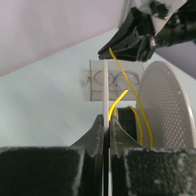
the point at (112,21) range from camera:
906 millimeters.
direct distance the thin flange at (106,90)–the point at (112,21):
884 millimeters.
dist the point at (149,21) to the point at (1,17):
493 millimeters.
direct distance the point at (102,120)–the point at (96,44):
755 millimeters.
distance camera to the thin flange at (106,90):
136 millimeters.
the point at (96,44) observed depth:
823 millimeters.
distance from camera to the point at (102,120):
126 millimeters.
